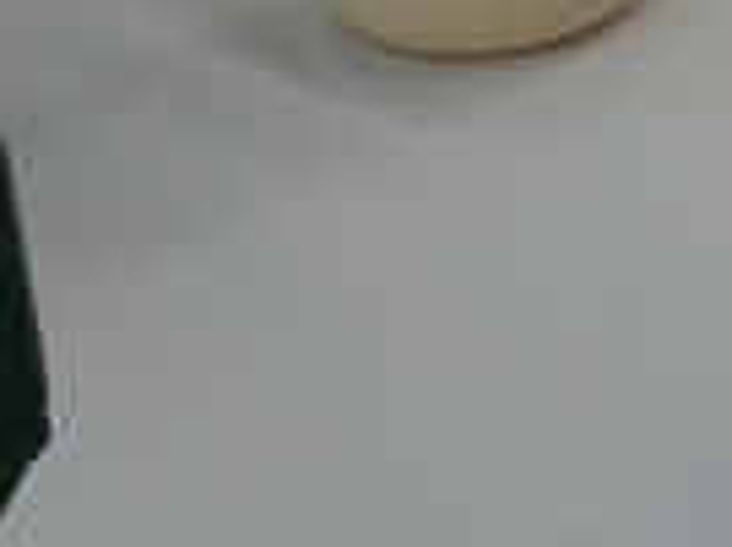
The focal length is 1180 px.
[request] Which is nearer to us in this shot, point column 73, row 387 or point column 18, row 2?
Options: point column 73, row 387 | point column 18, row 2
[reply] point column 73, row 387
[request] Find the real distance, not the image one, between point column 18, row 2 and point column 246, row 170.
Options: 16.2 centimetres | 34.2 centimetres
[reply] 16.2 centimetres
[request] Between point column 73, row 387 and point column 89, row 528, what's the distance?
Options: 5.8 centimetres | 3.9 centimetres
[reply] 3.9 centimetres
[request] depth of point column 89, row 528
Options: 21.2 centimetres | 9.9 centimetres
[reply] 21.2 centimetres
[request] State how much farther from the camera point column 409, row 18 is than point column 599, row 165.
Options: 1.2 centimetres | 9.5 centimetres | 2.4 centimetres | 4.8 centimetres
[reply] 4.8 centimetres
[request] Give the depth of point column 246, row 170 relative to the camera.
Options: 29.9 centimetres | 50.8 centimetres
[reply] 29.9 centimetres
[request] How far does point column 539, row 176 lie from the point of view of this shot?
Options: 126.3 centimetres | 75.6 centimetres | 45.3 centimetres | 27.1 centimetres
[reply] 27.1 centimetres
